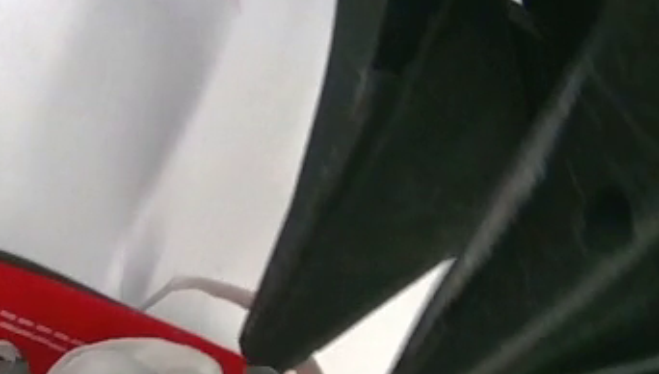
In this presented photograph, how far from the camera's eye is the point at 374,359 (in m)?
0.33

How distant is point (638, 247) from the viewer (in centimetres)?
12.6

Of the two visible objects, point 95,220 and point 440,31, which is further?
point 95,220

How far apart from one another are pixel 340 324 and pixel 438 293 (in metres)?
0.05

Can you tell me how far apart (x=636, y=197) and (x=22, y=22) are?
0.16 m

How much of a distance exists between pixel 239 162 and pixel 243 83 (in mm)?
27

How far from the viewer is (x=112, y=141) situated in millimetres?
237

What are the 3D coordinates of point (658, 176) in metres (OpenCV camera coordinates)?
(0.042, -0.001, 0.120)

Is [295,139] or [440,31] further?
[295,139]

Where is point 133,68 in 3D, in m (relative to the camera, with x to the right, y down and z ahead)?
(-0.058, -0.035, 0.246)

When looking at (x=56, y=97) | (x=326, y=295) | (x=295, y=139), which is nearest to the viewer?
(x=326, y=295)

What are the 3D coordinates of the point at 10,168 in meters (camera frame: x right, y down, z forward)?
(-0.082, -0.005, 0.208)

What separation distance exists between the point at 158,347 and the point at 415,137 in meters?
0.07

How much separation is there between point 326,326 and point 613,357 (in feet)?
0.21

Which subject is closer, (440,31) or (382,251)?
(440,31)

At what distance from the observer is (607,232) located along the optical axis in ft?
0.42

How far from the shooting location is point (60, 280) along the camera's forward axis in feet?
0.59

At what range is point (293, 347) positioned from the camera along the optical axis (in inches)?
7.67

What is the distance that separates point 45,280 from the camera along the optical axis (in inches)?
6.86

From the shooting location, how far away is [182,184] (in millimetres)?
258

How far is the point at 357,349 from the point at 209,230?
91 mm

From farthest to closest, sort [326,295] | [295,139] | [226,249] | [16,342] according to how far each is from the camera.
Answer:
[295,139] → [226,249] → [326,295] → [16,342]

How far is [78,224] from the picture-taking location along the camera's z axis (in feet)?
0.73
